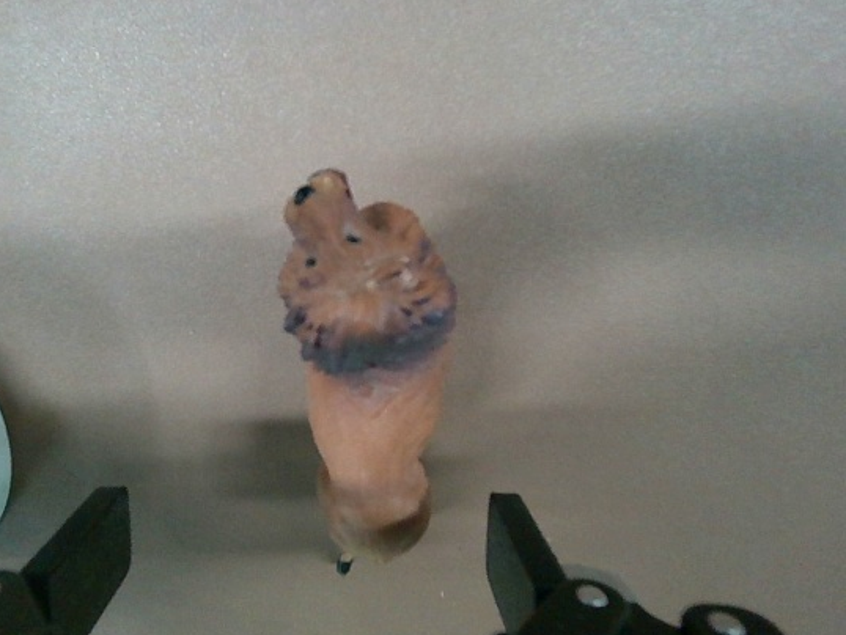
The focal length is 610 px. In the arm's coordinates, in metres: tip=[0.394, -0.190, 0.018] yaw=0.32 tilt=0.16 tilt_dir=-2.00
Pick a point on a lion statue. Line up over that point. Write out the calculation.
Lion statue: at (365, 373)
Where the gripper would land: (324, 477)
Error right in the picture ≈ 0.019 m
Error up in the picture ≈ 0.058 m
Picture right, in the arm's axes = (cos(yaw), sin(yaw)) = (cos(0.32), sin(0.32)) = (0.949, 0.315)
Picture up, in the arm's axes = (-sin(yaw), cos(yaw)) = (-0.315, 0.949)
Move = error right × picture right + error up × picture up = 0.019 × (0.949, 0.315) + 0.058 × (-0.315, 0.949) = (0.000, 0.061) m
Goal = tip + move = (0.394, -0.190) + (0.000, 0.061) = (0.394, -0.129) m
Distance to move = √(0.000² + 0.061²) = 0.061 m
Lined up before the move (within 0.02 m)? 0.061 ≥ 0.02, so no
